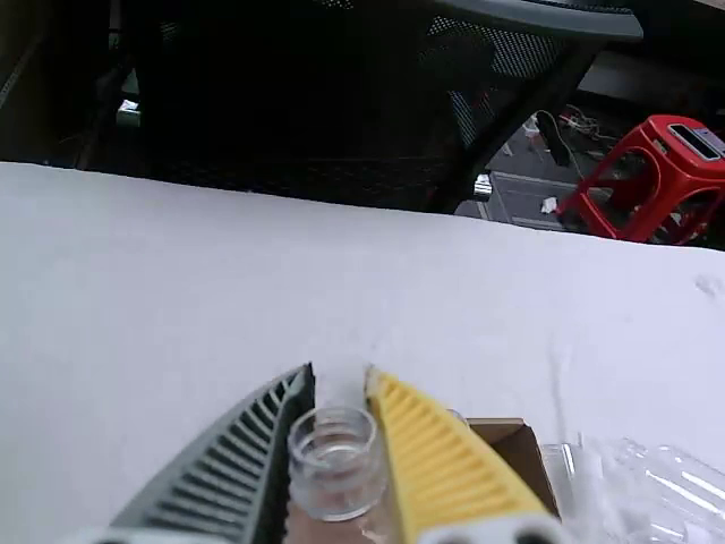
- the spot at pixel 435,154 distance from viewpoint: 61.1 cm
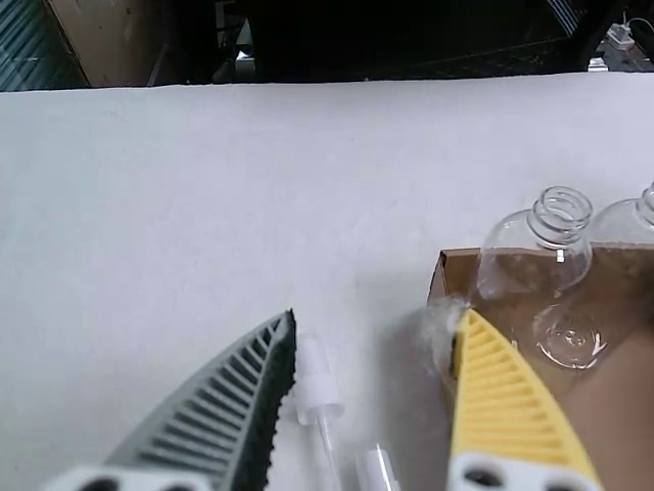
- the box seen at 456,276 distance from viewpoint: 22.0 cm
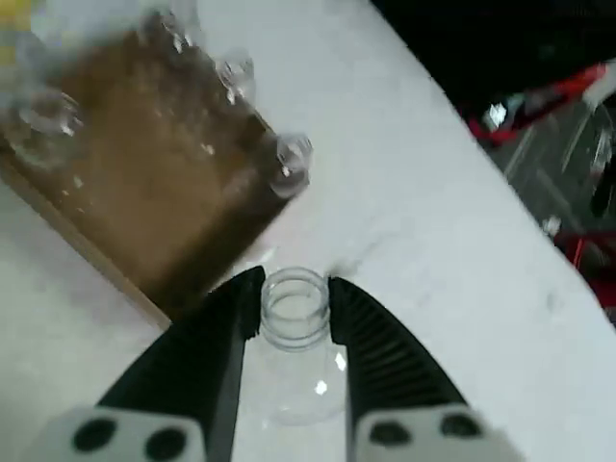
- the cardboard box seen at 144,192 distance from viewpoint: 34.9 cm
